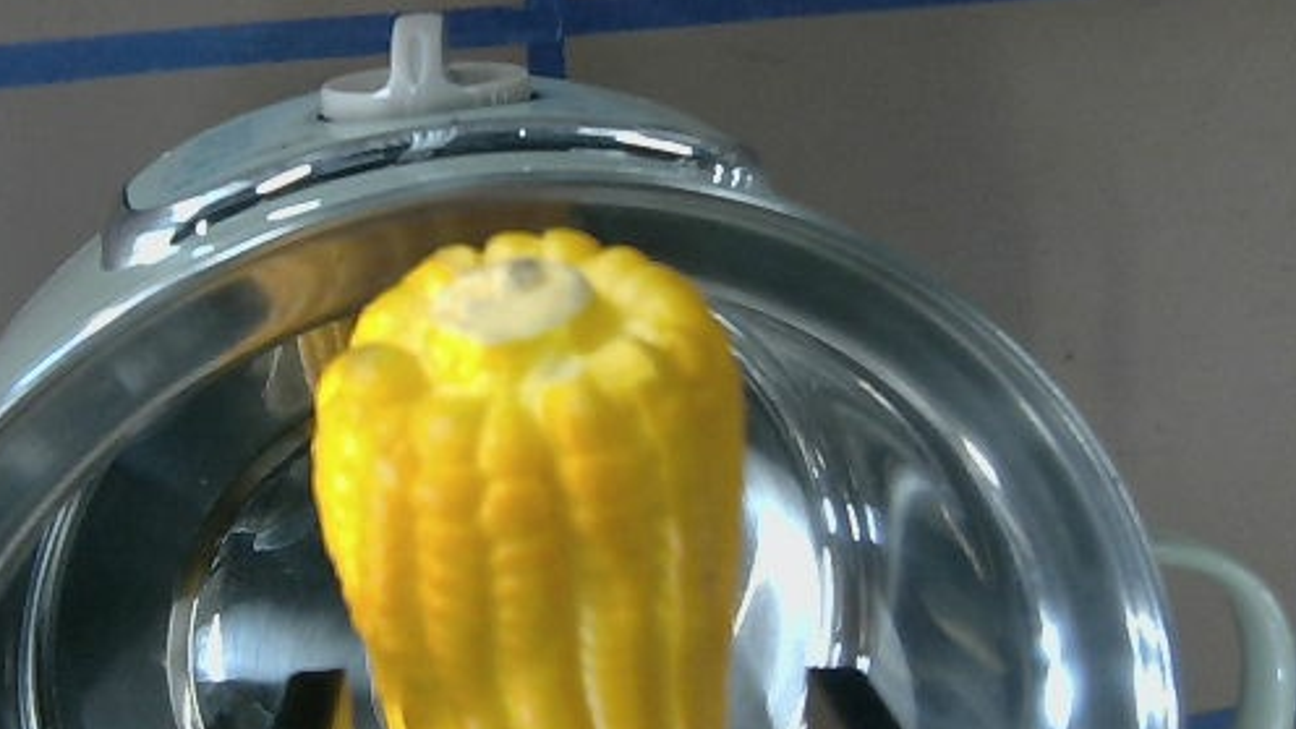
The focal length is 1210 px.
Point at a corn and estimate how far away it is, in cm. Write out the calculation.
Position in the image: (531, 411)
Edge pixels: (340, 574), (740, 574)
Size in pixels = 740 - 340 = 400 px
Physical size ~ 5.7 cm
Distance = focal length * physical size / size in pixels = 1210 * 5.7 / 400 = 17.2 cm
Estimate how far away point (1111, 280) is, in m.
0.35
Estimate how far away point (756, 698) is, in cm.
29.2
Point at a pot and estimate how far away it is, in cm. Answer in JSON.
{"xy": [79, 617], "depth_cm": 26.1}
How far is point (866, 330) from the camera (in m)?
0.20
